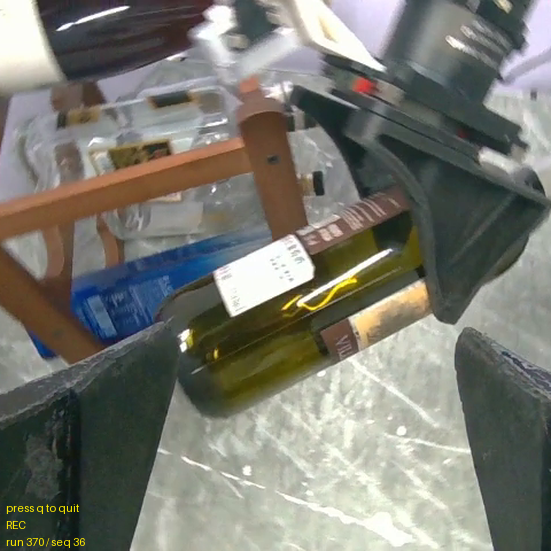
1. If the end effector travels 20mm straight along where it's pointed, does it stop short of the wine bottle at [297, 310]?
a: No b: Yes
b: Yes
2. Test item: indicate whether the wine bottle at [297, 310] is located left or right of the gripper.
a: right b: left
b: left
